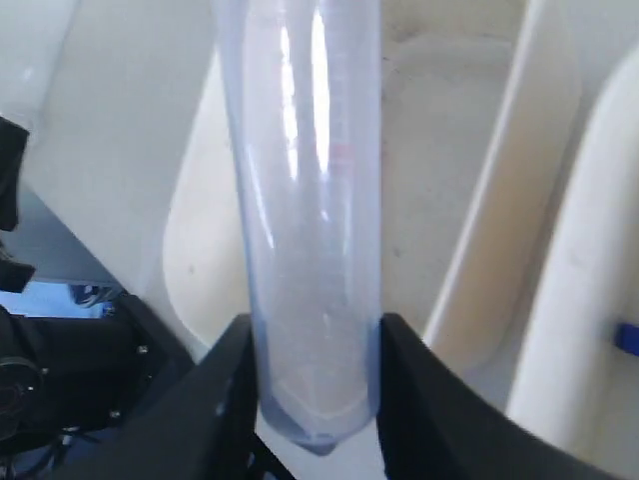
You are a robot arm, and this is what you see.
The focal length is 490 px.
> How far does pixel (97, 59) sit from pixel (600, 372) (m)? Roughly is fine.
It's about 0.69m.
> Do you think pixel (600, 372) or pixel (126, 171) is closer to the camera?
Pixel (600, 372).
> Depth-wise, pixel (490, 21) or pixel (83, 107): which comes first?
Pixel (490, 21) is closer.
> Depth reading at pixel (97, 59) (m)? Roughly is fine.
About 0.69m.
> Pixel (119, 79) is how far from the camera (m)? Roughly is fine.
The depth is 0.64m.
